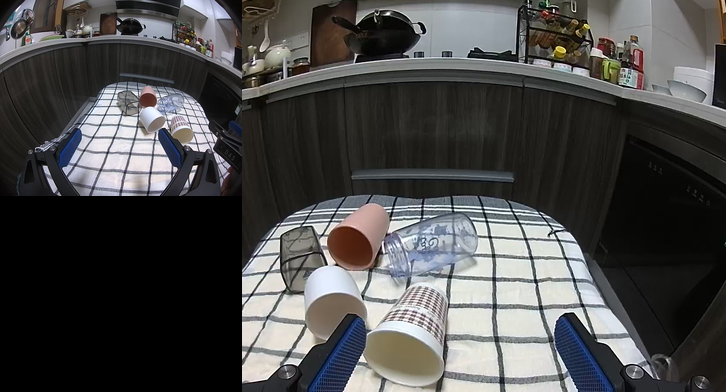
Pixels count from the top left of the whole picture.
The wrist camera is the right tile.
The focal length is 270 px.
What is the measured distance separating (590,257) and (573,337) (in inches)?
45.21

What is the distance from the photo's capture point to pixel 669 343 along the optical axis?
546mm

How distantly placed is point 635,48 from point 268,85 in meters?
1.397

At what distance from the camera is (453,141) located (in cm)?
89.6

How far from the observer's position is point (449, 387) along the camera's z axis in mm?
198

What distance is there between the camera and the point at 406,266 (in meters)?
0.319

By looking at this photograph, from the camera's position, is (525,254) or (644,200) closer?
(525,254)

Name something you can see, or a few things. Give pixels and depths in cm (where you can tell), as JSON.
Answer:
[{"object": "patterned paper cup", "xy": [411, 334], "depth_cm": 17.7}, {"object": "smoky square cup", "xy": [300, 257], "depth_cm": 27.1}, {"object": "pink cup", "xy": [356, 242], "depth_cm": 35.7}, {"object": "white cup", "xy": [332, 302], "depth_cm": 21.4}, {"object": "clear bottle", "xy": [433, 244]}]

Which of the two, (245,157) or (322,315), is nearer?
(322,315)

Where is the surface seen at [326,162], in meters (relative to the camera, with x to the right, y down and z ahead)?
(-0.569, -0.146, 0.862)

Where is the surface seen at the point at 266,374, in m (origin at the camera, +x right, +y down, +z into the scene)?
(-0.224, 0.172, 0.157)

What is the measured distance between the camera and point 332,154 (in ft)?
2.801

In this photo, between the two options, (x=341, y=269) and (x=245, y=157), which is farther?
(x=245, y=157)

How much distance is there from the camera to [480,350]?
0.244 meters

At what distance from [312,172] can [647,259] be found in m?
1.222

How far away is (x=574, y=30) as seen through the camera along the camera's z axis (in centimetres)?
106.7

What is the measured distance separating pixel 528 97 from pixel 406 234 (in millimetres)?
694

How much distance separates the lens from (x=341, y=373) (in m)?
0.067
